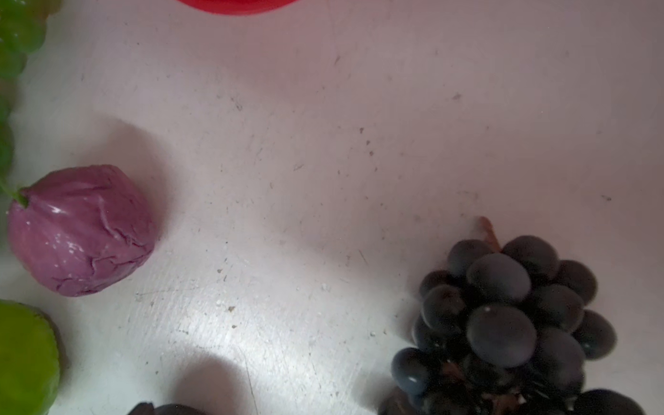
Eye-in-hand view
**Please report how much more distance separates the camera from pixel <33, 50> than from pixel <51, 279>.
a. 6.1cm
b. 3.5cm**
b. 3.5cm

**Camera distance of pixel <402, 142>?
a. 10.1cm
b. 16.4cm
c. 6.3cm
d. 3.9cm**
b. 16.4cm

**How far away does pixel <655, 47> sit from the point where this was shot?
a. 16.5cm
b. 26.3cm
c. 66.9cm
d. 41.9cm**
a. 16.5cm

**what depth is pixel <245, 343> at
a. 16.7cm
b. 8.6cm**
a. 16.7cm

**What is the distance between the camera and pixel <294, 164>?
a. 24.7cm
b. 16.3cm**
b. 16.3cm

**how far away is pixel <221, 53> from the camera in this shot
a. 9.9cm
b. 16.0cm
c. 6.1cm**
b. 16.0cm

